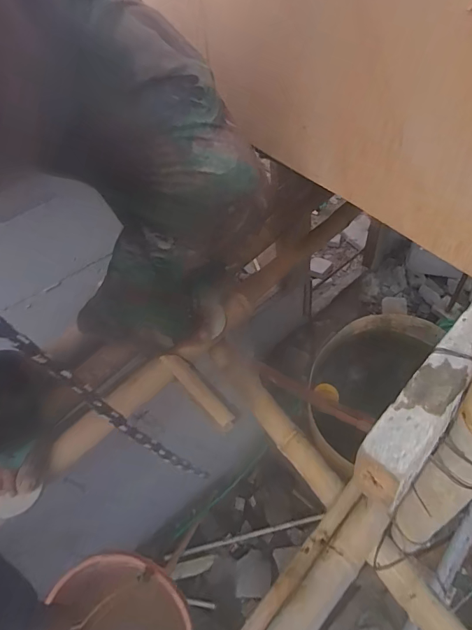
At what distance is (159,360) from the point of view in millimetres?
850

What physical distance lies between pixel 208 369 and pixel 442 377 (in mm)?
673

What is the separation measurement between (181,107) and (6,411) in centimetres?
66.8

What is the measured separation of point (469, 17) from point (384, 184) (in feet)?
0.634

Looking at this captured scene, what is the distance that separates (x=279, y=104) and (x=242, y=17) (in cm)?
12.1

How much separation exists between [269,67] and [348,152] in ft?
0.548

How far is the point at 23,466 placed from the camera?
2.505 ft

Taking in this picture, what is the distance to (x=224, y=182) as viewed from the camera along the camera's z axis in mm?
450

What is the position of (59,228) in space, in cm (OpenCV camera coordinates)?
(-38.7, -19.9, 91.0)

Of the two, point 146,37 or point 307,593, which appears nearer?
point 146,37

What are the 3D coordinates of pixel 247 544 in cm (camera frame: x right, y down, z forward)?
(9.1, 138.6, 260.5)

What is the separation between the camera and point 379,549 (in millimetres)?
756

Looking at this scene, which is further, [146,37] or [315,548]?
[315,548]

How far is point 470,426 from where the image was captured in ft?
1.008

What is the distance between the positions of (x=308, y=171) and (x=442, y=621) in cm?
76.8

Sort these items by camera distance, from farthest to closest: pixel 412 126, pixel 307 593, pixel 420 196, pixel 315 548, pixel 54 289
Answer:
pixel 54 289
pixel 315 548
pixel 307 593
pixel 420 196
pixel 412 126

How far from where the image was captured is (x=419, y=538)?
643 mm

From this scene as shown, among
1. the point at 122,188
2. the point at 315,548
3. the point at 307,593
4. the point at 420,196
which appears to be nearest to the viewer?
the point at 420,196

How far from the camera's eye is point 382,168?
1.456 feet

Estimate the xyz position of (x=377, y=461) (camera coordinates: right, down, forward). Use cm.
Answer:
(10.8, 10.9, 30.0)

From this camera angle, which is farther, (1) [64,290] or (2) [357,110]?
(1) [64,290]

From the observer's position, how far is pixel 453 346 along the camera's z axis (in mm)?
345

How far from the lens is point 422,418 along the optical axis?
31.2cm
